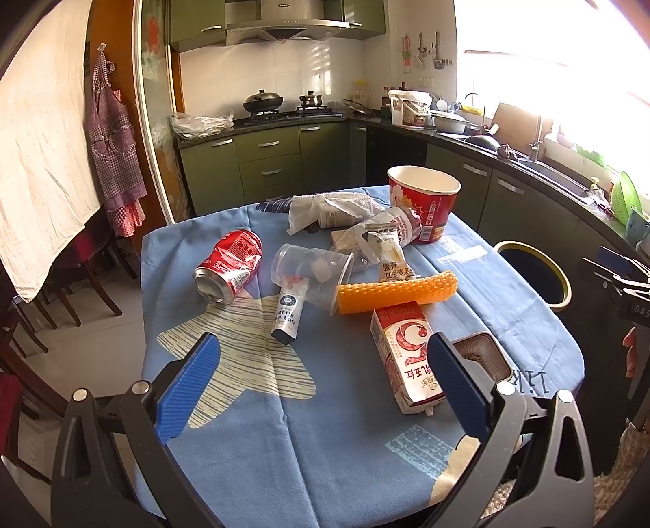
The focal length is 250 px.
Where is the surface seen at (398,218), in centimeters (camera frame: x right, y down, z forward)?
(10.8, -6.9, 34.2)

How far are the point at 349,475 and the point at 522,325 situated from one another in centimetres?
29.5

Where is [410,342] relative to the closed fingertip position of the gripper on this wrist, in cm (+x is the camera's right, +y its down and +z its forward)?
(8.8, 4.0, 9.8)

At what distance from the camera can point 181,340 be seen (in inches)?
10.89

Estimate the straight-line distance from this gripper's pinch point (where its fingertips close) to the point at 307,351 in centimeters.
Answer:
15.0

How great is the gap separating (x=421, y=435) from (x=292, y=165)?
1.883m

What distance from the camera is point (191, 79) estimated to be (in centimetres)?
147.3

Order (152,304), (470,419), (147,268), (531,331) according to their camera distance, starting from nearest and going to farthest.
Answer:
1. (470,419)
2. (531,331)
3. (152,304)
4. (147,268)

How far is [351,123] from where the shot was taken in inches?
65.68

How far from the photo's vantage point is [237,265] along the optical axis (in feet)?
1.070

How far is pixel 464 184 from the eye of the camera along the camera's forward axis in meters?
0.916

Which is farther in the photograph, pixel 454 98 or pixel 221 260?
pixel 454 98

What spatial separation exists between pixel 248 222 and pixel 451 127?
1.290 metres

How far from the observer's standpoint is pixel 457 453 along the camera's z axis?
15.8cm

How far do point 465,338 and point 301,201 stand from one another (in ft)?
1.204

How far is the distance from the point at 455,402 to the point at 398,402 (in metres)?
0.154

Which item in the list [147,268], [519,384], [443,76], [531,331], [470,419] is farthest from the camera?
[443,76]

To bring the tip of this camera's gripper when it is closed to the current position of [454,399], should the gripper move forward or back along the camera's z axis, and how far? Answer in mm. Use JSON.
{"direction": "back", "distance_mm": 55}

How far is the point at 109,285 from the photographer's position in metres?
1.428

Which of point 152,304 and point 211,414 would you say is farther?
point 152,304

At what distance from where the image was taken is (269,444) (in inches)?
7.21

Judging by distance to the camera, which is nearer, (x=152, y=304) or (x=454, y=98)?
(x=152, y=304)

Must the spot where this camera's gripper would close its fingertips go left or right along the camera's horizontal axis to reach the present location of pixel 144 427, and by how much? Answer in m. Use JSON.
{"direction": "left", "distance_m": 0.050}

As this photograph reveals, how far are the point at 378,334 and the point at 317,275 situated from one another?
92 mm

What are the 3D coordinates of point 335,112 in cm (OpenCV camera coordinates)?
(11.1, -134.1, 188.3)

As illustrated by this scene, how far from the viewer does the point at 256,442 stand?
7.24 inches

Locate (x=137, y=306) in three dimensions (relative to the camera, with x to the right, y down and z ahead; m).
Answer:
(-1.197, 0.258, 1.283)
